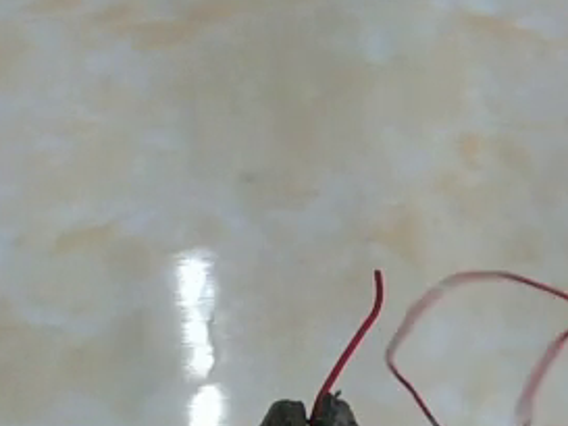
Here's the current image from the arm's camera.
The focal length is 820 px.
From where the picture was taken, the point at (435, 204) is about 31.1 centimeters away.
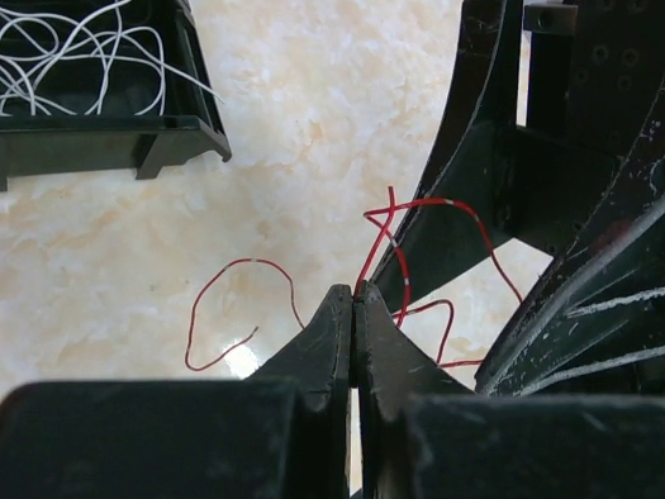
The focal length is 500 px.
From where the picture was taken, the point at (148, 266) is about 34.0 centimeters away.
